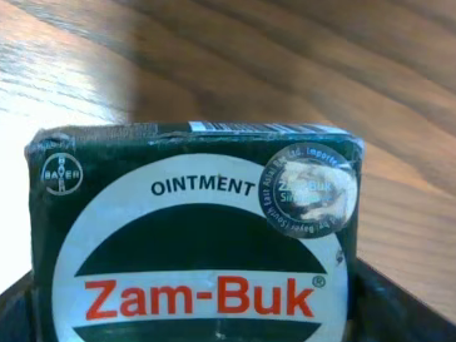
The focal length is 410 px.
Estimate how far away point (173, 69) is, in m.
0.14
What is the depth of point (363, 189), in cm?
15.7
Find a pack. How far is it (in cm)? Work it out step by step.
Position in the image: (193, 214)
Endpoints: (33, 246), (355, 246)
Size in the image = 355 − 33 = 322 px
Actual size ≈ 6.0 cm
Depth = focal length × actual size / size in the image = 410 × 6.0 / 322 = 7.6 cm
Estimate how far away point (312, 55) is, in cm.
14.1
